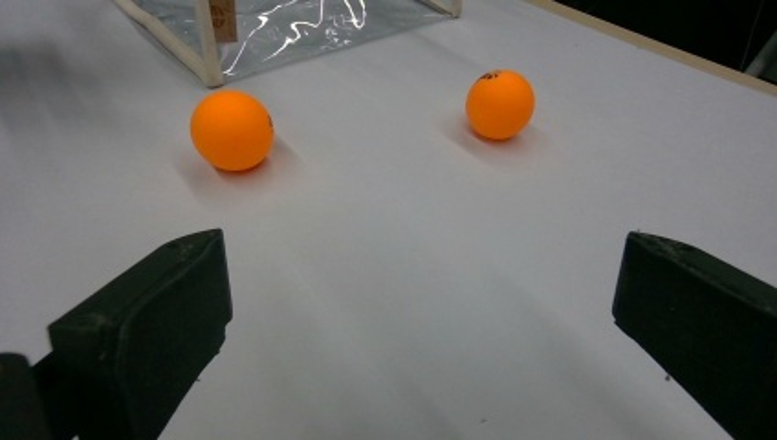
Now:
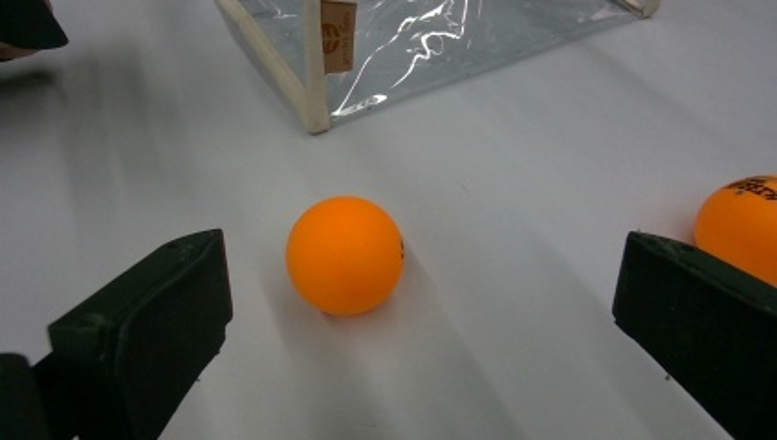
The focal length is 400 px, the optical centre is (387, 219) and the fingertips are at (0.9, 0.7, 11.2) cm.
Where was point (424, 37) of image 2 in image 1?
[291, 24]
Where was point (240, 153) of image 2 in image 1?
[153, 101]
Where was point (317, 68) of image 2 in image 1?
[209, 37]
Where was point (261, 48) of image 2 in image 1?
[165, 38]
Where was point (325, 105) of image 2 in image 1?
[218, 65]
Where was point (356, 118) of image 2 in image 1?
[243, 77]
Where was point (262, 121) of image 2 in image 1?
[169, 82]
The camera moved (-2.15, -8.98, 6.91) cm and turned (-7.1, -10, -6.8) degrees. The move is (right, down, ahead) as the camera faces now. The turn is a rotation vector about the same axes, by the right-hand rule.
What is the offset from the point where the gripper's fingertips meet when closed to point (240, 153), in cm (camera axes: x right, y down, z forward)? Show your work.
Same point in image 1: (153, 101)
Lens distortion: small
With the camera's turn undone = (153, 101) rotated by (7.1, 10, 6.8) degrees = (248, 34)
Disparity in y = 34 - 153 = -119 px
Pixels from centre = 34 - 219 = -185 px
Depth = (focal length · move down - pixels from centre · move ahead) / disparity = (400 · (-8.98) - (-185) · 6.91) / (-119) = (-3592 - (-1278.35)) / (-119) = -2313.65 / (-119) = 19.4 cm
Right of the camera = (x - centre x) · depth / focal length = (240 - 387) · 19.4 / 400 = -7.1 cm
Down from the camera = (y - centre y) · depth / focal length = (153 - 219) · 19.4 / 400 = -3.2 cm
From the fingertips = (right, down, depth) - fingertips = (-7.1, -3.2, 19.4) - (0.9, 0.7, 11.2) = (-8.0, -3.9, 8.2) cm
If I closed now, would that point be between the fingertips? no
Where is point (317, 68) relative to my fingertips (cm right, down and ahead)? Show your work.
Same point in image 1: (209, 37)
Lens distortion: small
With the camera's turn undone = (209, 37) rotated by (7.1, 10, 6.8) degrees = (304, -31)
Disparity in y = -31 - 68 = -99 px
Pixels from centre = -31 - 219 = -250 px
Depth = (focal length · move down - pixels from centre · move ahead) / disparity = (400 · (-8.98) - (-250) · 6.91) / (-99) = (-3592 - (-1727.5)) / (-99) = -1864.5 / (-99) = 18.8 cm
Right of the camera = (x - centre x) · depth / focal length = (317 - 387) · 18.8 / 400 = -3.3 cm
Down from the camera = (y - centre y) · depth / focal length = (68 - 219) · 18.8 / 400 = -7.1 cm
From the fingertips = (right, down, depth) - fingertips = (-3.3, -7.1, 18.8) - (0.9, 0.7, 11.2) = (-4.2, -7.8, 7.6) cm
If I closed now, would that point be between the fingertips? no
